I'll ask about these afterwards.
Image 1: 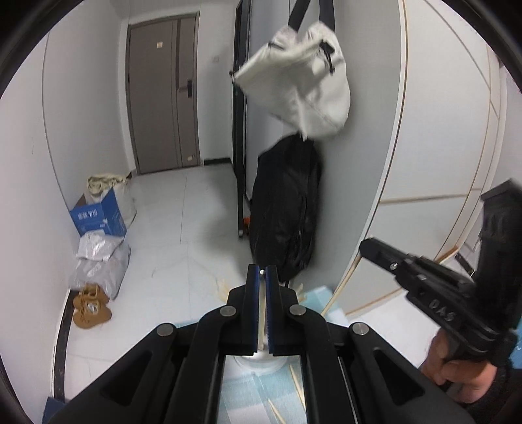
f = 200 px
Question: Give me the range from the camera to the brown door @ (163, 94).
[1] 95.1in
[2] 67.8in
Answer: 2

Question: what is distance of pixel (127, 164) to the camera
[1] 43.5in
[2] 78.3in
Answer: 2

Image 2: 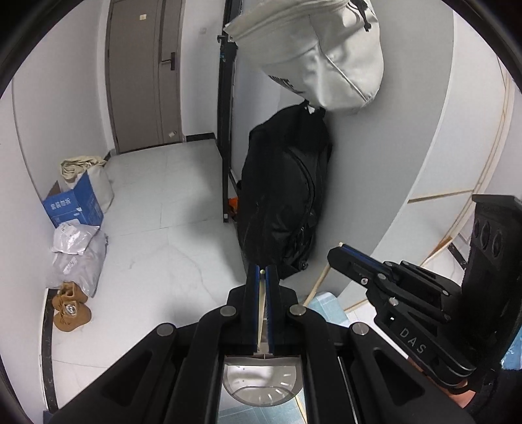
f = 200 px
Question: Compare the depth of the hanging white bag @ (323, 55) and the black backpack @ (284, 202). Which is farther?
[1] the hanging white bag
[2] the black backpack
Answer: 2

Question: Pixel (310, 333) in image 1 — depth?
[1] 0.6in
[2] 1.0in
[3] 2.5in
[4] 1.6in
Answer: 3

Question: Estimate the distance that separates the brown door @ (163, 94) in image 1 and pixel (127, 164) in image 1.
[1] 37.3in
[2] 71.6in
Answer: 1

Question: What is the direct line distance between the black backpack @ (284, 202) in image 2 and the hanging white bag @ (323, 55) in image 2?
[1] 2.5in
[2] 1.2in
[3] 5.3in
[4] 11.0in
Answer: 4

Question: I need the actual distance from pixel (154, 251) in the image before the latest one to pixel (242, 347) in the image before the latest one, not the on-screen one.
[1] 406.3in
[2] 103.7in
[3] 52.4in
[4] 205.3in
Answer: 3

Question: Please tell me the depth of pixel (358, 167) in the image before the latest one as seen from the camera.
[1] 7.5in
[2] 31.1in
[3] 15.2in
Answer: 3

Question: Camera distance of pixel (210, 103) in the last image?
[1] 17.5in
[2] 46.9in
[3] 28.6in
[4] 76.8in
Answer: 4

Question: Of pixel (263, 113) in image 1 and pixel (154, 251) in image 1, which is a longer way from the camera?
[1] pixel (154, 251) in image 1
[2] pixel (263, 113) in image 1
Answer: 1

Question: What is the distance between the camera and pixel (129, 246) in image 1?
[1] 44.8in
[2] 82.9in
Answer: 1

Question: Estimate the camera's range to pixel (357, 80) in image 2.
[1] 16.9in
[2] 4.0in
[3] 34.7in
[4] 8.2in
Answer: 4

